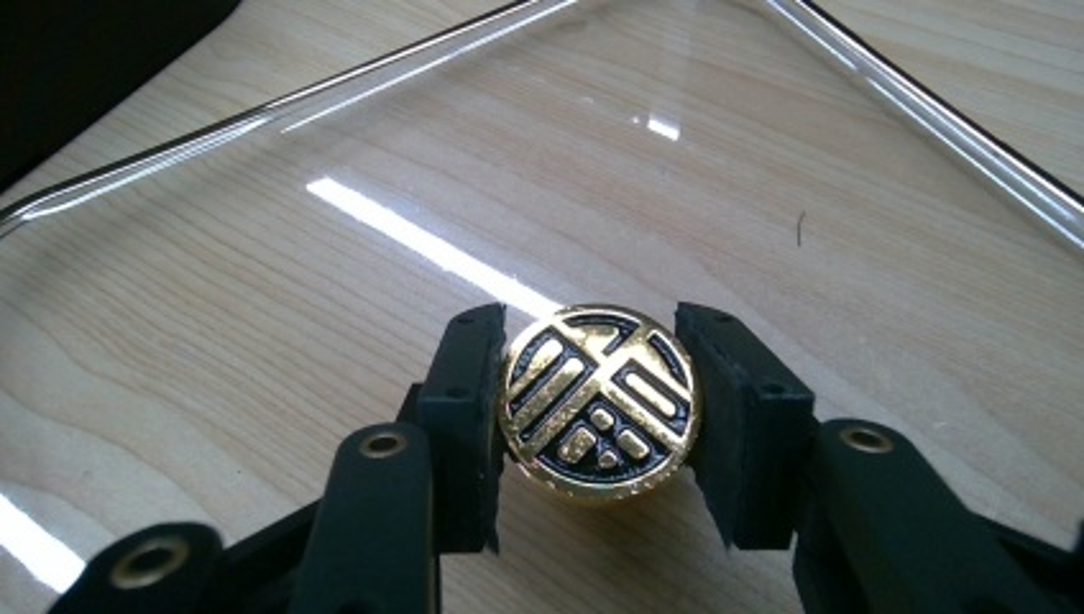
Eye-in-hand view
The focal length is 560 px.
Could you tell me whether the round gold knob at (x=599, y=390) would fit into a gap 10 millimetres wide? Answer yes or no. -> No
